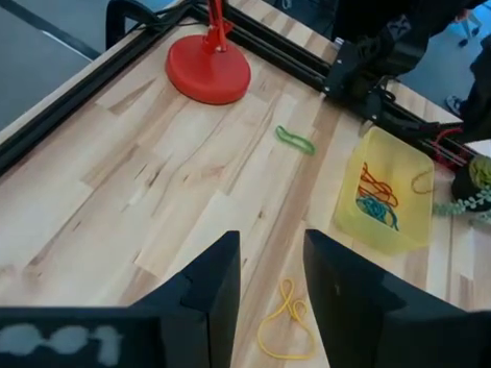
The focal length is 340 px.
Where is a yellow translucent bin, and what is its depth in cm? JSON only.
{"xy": [396, 162], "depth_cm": 62.8}
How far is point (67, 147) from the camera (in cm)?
44.5
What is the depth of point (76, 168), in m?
0.435
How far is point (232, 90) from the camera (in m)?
0.568
